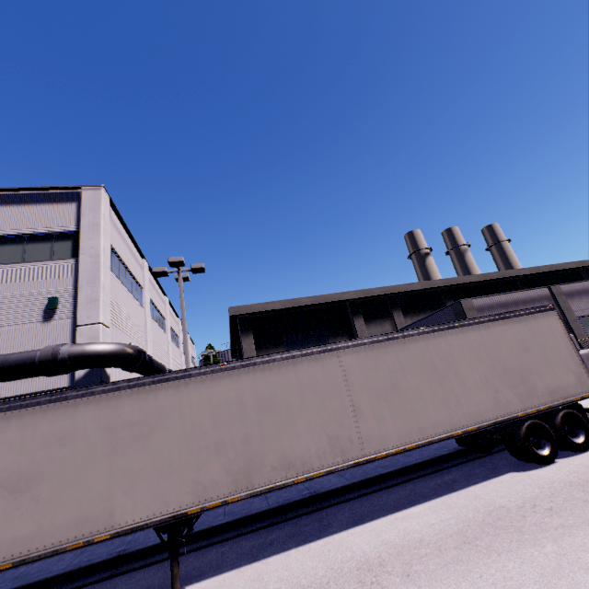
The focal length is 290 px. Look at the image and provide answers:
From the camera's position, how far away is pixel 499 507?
606cm

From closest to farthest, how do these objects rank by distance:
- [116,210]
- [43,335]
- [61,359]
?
[61,359]
[43,335]
[116,210]

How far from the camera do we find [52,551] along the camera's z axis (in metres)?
5.22

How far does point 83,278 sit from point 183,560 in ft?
39.3

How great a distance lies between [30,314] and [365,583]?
15.4 meters

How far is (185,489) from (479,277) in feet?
108

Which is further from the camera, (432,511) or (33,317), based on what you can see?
(33,317)

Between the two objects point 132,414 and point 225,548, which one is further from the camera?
point 225,548

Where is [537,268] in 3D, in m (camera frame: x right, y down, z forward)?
(26.73, -2.88, 32.34)

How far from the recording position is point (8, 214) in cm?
1411

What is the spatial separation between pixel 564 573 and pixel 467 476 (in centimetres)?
436

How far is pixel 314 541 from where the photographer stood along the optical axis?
20.8ft

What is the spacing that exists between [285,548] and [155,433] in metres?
3.72

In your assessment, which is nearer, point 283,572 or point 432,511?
point 283,572

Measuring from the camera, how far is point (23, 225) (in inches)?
554

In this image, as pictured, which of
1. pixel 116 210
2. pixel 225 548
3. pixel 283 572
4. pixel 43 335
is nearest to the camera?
pixel 283 572

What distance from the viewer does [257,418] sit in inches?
262

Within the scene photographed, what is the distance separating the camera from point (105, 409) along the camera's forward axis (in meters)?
6.17

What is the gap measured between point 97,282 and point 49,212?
15.6 ft

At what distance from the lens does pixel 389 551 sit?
5.36m

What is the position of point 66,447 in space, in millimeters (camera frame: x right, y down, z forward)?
(-4496, 3024, 5812)

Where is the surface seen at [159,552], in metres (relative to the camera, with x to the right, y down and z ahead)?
(-3.34, 6.39, 7.29)

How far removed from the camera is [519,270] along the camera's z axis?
31719 mm
